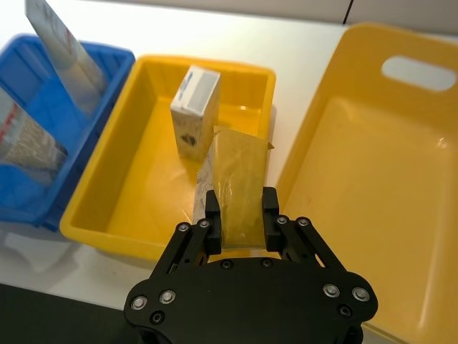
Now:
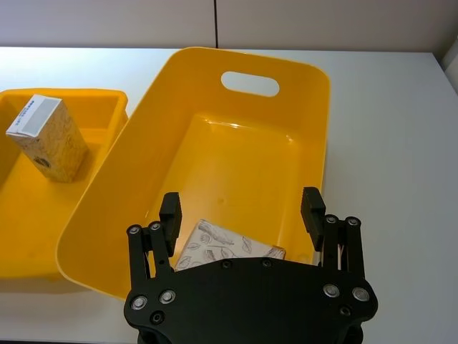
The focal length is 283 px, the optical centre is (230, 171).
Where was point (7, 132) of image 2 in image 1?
[171, 107]
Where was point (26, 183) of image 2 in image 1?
[158, 157]
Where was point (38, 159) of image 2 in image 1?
[186, 136]
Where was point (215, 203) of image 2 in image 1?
[359, 204]
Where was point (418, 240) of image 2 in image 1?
out of view
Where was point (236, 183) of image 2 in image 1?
[380, 184]
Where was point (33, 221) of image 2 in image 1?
[169, 199]
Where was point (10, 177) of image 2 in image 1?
[141, 148]
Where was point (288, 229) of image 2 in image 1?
[445, 246]
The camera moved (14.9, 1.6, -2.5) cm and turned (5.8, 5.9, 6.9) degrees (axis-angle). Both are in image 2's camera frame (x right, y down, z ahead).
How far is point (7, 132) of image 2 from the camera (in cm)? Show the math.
Same point in image 1: (171, 107)
Lens distortion: small
Without the rotation = (171, 107) rotated by (-5.8, -5.9, -6.9) degrees = (135, 144)
Parallax in x = 135 - 7 = 128 px
Pixels from centre = 135 - 230 = -95 px
Depth = (focal length × move right - pixels from centre × move ahead) / parallax = (283 × 14.9 - (-95) × (-2.5)) / 128 = (4216.7 - 237.5) / 128 = 3979.2 / 128 = 31.1 cm
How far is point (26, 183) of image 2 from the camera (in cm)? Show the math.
Same point in image 1: (158, 157)
Lens distortion: small
Without the rotation = (158, 157) rotated by (-5.8, -5.9, -6.9) degrees = (126, 196)
Parallax in x = 126 - 26 = 100 px
Pixels from centre = 126 - 230 = -104 px
Depth = (focal length × move right - pixels from centre × move ahead) / parallax = (283 × 14.9 - (-104) × (-2.5)) / 100 = (4216.7 - 260) / 100 = 3956.7 / 100 = 39.6 cm
